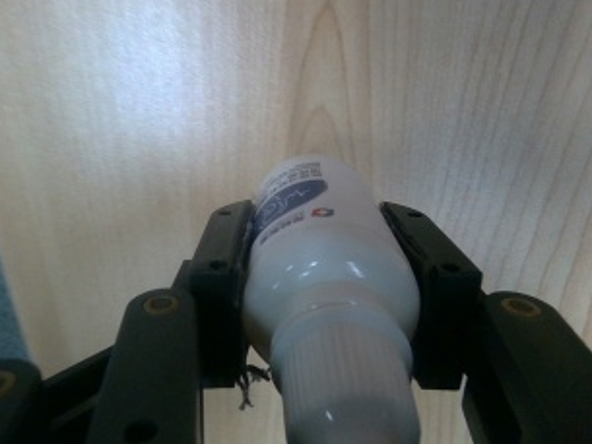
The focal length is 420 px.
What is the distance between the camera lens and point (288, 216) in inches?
3.30

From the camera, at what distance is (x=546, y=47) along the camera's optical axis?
5.23 inches

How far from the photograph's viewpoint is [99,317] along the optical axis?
0.174 m

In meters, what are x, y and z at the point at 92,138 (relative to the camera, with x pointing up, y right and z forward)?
(0.029, -0.070, 0.141)

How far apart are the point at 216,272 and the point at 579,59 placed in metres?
0.132

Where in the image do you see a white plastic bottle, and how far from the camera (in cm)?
(317, 278), 7.3 cm

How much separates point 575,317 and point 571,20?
11.5 centimetres

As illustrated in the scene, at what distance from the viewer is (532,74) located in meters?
0.136

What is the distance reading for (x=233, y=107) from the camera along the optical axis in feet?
0.453

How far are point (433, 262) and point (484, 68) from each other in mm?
86

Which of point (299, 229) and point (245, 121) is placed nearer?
point (299, 229)

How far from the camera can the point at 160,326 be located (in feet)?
0.216

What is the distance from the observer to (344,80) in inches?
5.34

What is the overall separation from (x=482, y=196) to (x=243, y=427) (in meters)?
0.152

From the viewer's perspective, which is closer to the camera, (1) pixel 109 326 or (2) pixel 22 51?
(2) pixel 22 51

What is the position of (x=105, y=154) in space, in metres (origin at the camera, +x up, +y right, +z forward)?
(0.024, -0.067, 0.144)

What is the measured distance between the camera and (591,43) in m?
0.133

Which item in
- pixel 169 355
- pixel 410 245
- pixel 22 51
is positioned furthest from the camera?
pixel 22 51
